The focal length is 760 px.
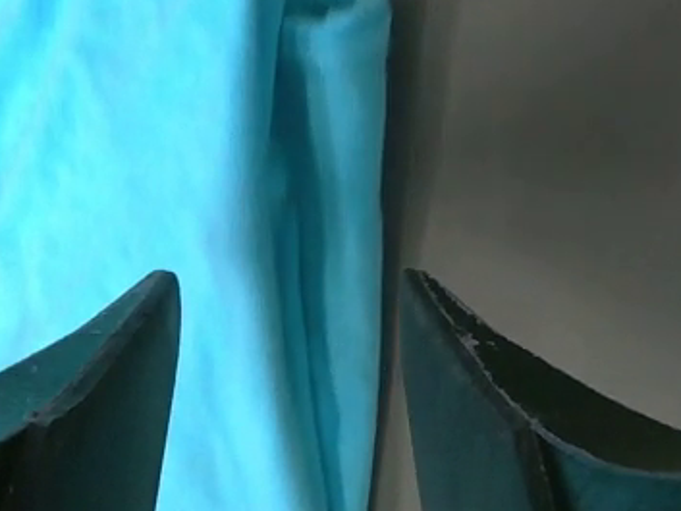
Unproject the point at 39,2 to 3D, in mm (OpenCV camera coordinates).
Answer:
(-81, -68, 195)

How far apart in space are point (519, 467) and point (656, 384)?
0.09 metres

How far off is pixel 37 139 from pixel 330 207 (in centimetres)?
9.3

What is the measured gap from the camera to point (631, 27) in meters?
0.13

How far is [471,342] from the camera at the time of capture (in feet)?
0.35

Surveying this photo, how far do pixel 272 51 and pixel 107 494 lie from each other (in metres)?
0.09

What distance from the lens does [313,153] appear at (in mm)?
160

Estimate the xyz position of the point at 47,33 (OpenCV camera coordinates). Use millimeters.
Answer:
(-79, -60, 195)

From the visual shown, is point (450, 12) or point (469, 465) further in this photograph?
point (450, 12)

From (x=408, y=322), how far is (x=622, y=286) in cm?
4.3

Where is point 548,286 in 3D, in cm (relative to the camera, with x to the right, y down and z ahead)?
(4.3, 0.6, 15.8)

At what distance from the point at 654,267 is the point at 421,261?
0.162ft

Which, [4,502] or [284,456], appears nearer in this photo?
[4,502]

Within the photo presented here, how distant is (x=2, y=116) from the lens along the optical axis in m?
0.21

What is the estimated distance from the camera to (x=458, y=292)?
170 mm

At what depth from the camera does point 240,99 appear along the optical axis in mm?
150

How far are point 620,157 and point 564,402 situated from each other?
0.228ft

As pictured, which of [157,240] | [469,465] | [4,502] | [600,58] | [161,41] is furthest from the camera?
[157,240]

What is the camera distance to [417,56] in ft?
0.52

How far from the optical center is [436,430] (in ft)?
0.38

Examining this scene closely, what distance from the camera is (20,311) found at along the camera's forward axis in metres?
0.23

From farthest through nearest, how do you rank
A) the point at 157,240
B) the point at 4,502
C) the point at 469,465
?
the point at 157,240
the point at 469,465
the point at 4,502

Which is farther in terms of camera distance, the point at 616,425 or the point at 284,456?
the point at 284,456
